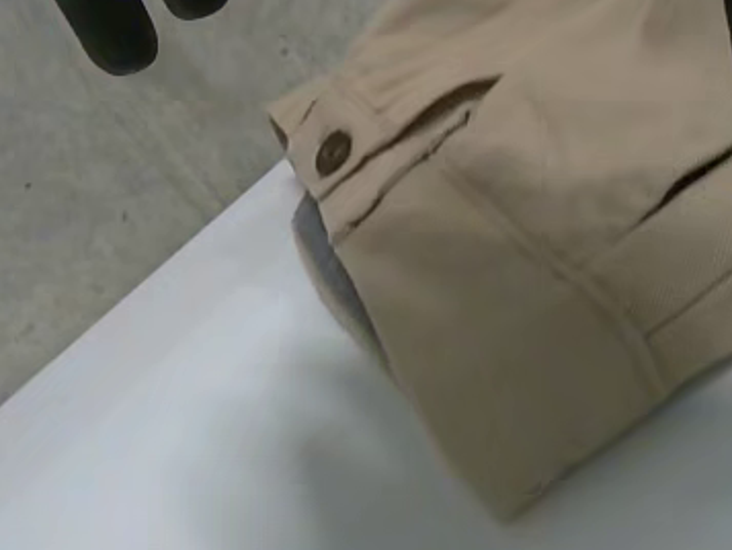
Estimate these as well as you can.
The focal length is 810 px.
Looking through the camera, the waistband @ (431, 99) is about 28.0 cm away.
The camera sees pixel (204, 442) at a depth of 26.1 cm.
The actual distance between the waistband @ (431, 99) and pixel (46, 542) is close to 19.5 cm.
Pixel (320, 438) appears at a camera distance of 21.9 cm.
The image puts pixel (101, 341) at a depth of 44.6 cm.
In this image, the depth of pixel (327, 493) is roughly 19.7 cm.
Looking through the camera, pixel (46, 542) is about 27.5 cm away.
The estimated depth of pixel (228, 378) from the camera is 29.0 cm.
